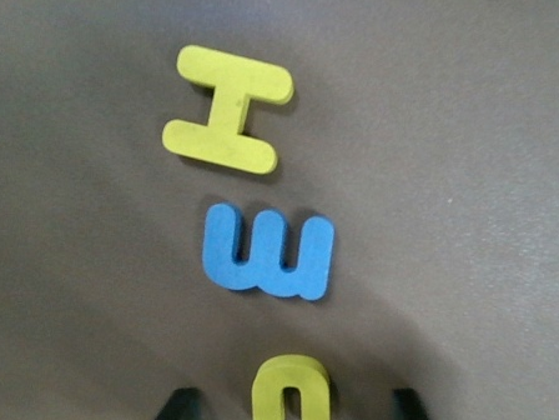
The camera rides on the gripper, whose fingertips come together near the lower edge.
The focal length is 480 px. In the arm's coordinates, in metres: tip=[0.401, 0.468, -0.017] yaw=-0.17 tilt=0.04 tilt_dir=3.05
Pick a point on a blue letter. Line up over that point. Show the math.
Blue letter: at (268, 253)
Where the gripper would land: (295, 405)
Offset right in the image: about -0.005 m
Offset up in the image: about 0.056 m
Image right, in the arm's axes = (cos(yaw), sin(yaw)) = (cos(-0.17), sin(-0.17)) = (0.986, -0.169)
Image up, in the arm's axes = (-sin(yaw), cos(yaw)) = (0.169, 0.986)
Move = offset right * image right + offset up * image up = -0.005 * (0.986, -0.169) + 0.056 * (0.169, 0.986) = (0.005, 0.056) m
Goal = tip + move = (0.401, 0.468) + (0.005, 0.056) = (0.406, 0.524) m
Distance to move = sqrt(0.005^2 + 0.056^2) = 0.056 m
Lined up already (within 0.02 m)? 0.056 >= 0.02, so no
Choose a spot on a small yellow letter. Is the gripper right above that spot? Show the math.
Small yellow letter: at (291, 371)
Where the gripper would land: (295, 405)
Offset right in the image: about 0.002 m
Offset up in the image: about 0.021 m
Image right, in the arm's axes = (cos(yaw), sin(yaw)) = (cos(-0.17), sin(-0.17)) = (0.986, -0.169)
Image up, in the arm's axes = (-sin(yaw), cos(yaw)) = (0.169, 0.986)
Move = offset right * image right + offset up * image up = 0.002 * (0.986, -0.169) + 0.021 * (0.169, 0.986) = (0.006, 0.020) m
Goal = tip + move = (0.401, 0.468) + (0.006, 0.020) = (0.407, 0.488) m
Distance to move = sqrt(0.006^2 + 0.020^2) = 0.021 m
Lined up (within 0.02 m)? 0.021 >= 0.02, so no
